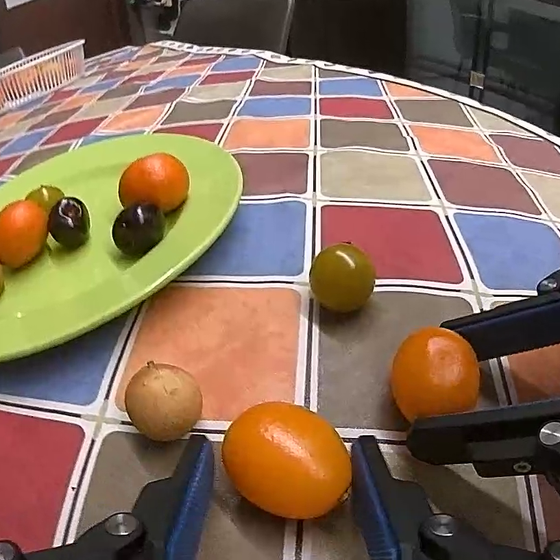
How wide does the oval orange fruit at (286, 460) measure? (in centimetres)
Approx. 3.7cm.
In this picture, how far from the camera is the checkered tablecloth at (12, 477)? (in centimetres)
Approx. 13.1cm.
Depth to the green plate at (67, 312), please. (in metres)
Approx. 0.168m.
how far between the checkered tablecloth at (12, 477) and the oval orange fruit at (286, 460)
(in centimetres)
Approx. 10.9cm.
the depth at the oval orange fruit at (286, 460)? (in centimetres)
Approx. 10.7cm.
